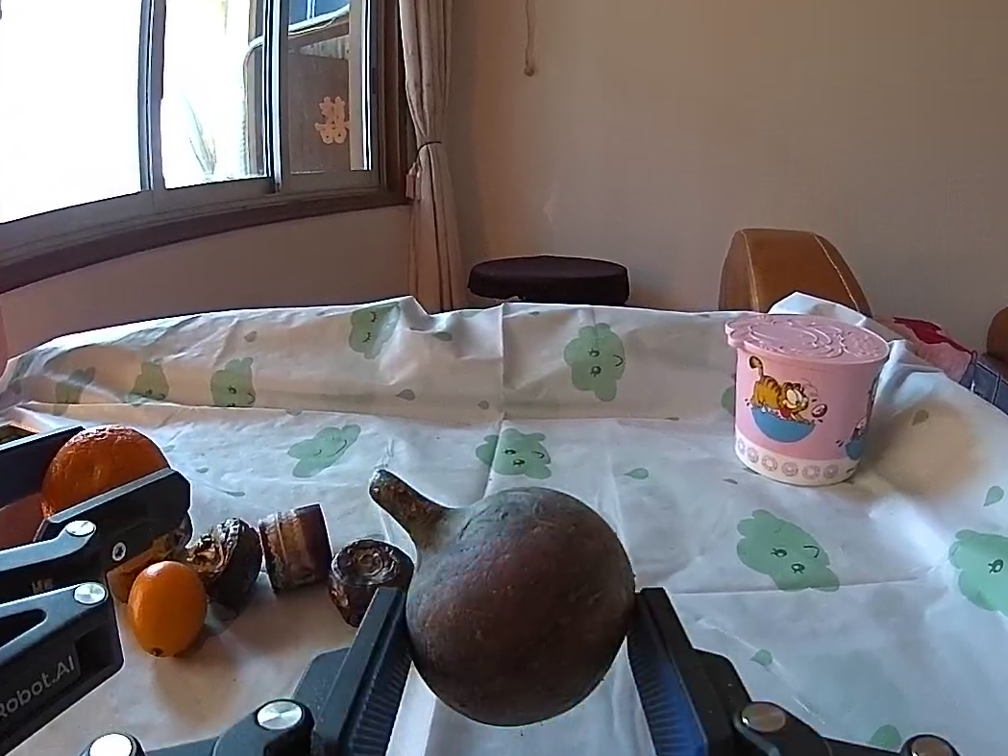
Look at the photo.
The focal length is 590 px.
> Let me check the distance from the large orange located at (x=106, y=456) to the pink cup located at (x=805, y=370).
31.8 cm.
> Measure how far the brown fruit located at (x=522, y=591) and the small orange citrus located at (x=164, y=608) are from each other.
17.0 cm.
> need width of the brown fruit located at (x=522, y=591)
4.1 cm.
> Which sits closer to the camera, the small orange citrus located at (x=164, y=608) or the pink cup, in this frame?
The small orange citrus.
